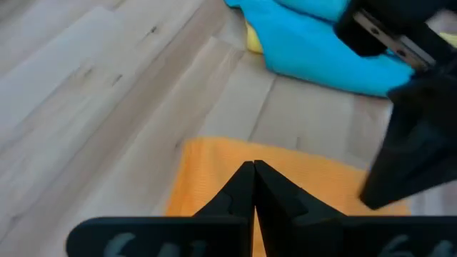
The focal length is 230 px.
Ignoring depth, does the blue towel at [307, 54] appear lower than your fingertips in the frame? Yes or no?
No.

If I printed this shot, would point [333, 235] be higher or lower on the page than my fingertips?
Lower.

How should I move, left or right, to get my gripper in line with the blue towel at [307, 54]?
Right.

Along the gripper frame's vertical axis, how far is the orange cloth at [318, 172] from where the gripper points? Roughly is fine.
Down: 35 mm.

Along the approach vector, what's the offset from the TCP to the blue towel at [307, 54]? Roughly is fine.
172 mm.

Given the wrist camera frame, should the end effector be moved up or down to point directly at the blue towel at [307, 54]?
Up.

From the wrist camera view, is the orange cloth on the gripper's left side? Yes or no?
No.

